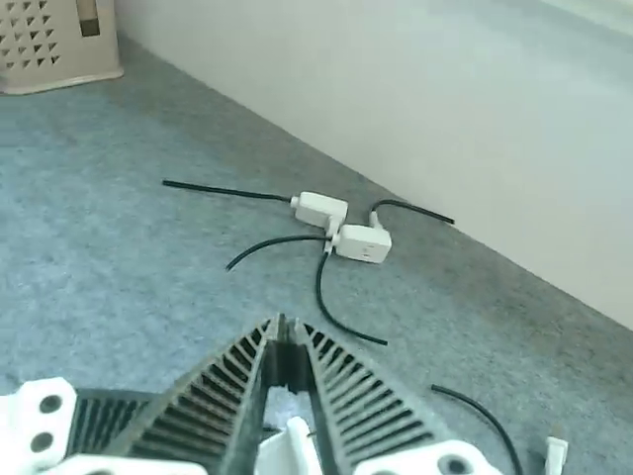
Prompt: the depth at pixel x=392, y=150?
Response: 52.6 centimetres

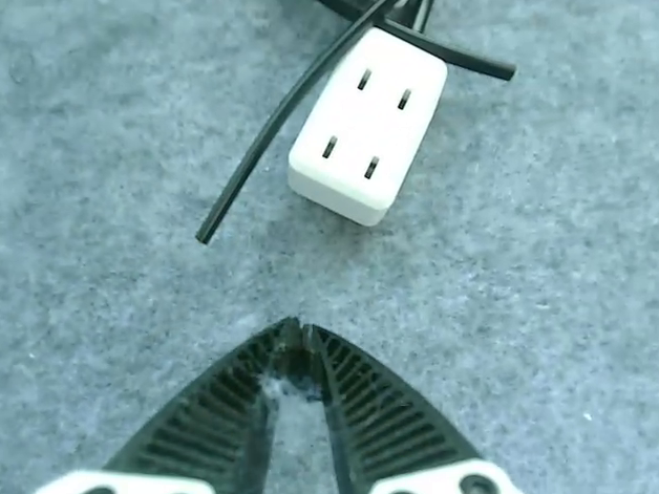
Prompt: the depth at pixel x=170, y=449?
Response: 8.5 centimetres

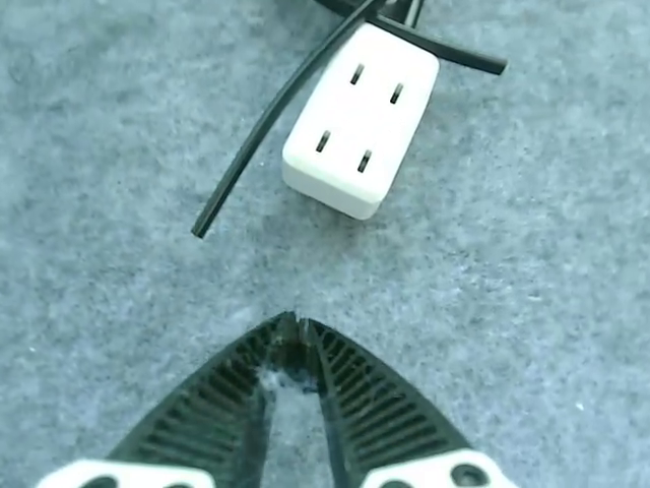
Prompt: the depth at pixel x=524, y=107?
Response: 14.9 centimetres

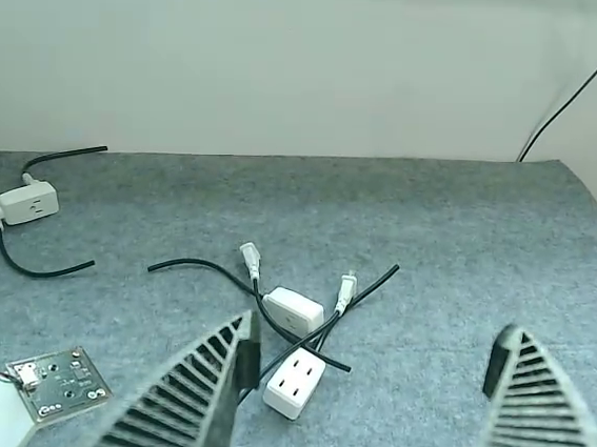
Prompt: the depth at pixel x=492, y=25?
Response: 52.9 centimetres

